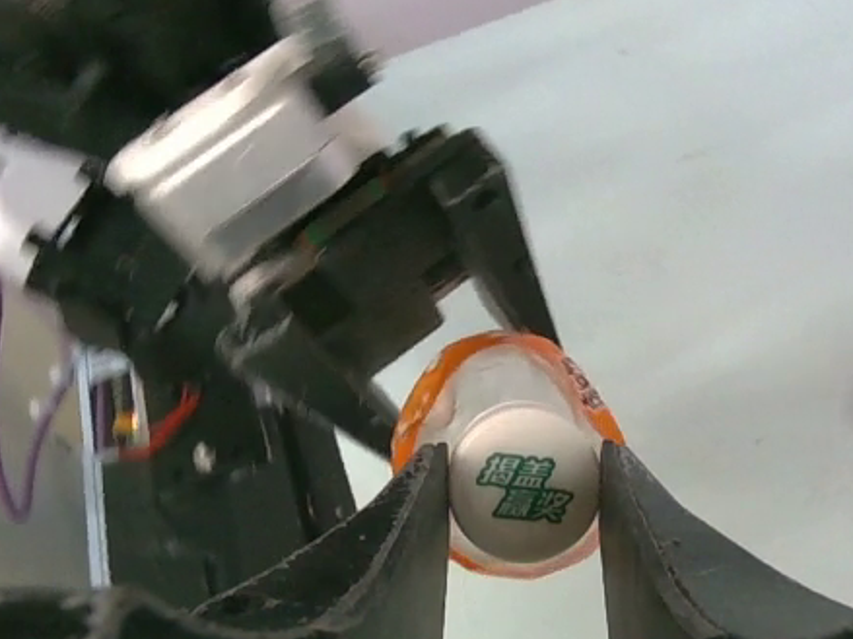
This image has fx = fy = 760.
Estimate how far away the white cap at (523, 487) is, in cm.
14.8
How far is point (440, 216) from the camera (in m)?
0.24
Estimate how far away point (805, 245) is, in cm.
50.6
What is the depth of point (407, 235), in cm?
23.7
